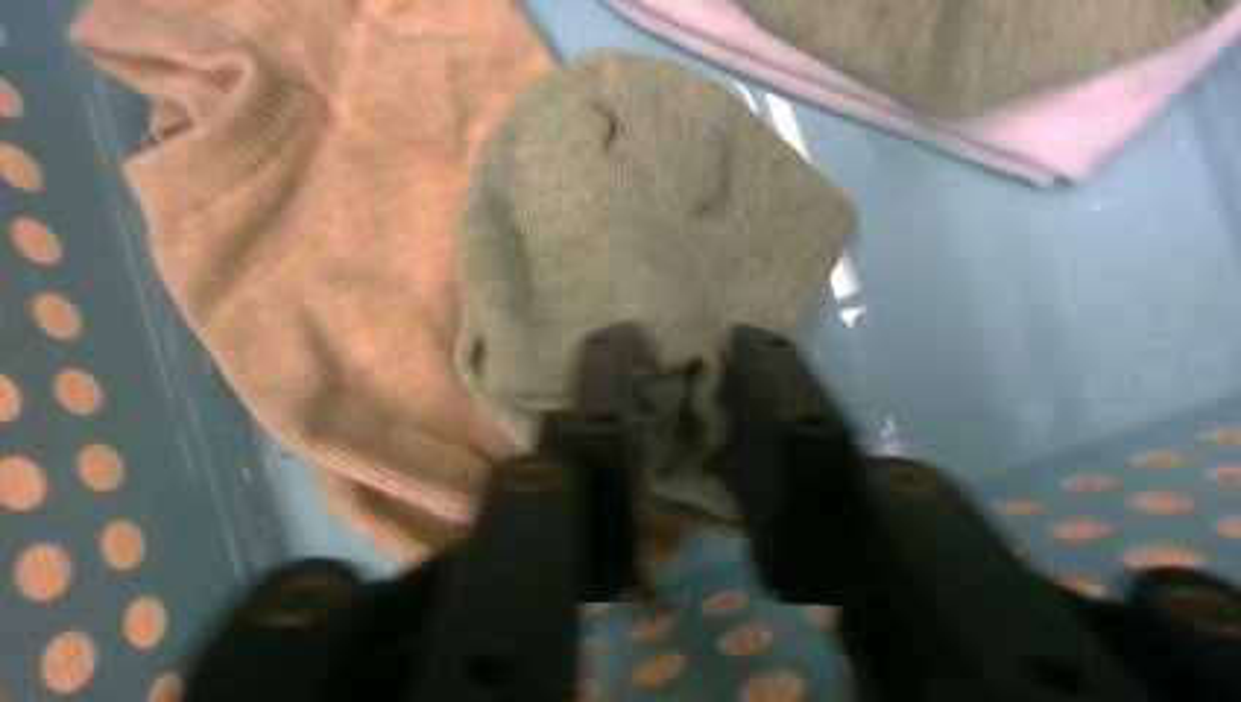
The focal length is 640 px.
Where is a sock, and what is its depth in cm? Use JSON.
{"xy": [657, 220], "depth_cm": 9.7}
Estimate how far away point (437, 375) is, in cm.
12.6
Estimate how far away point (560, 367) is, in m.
0.09
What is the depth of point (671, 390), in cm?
9.2
